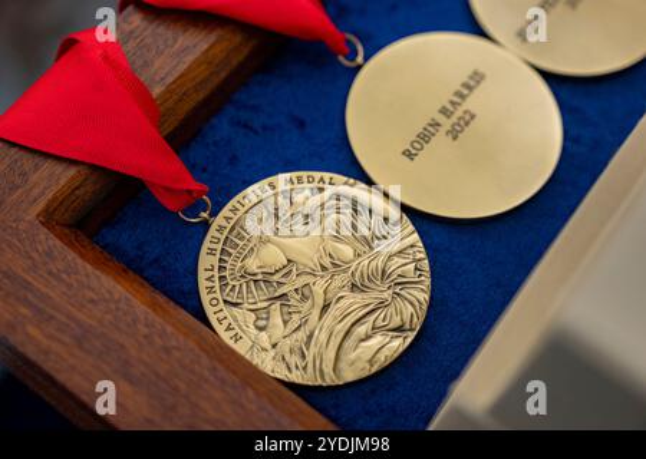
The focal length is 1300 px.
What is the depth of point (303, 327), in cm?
41.5
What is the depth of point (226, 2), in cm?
44.4
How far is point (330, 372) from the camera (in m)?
0.41
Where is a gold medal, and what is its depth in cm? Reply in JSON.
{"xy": [313, 278], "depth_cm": 42.3}
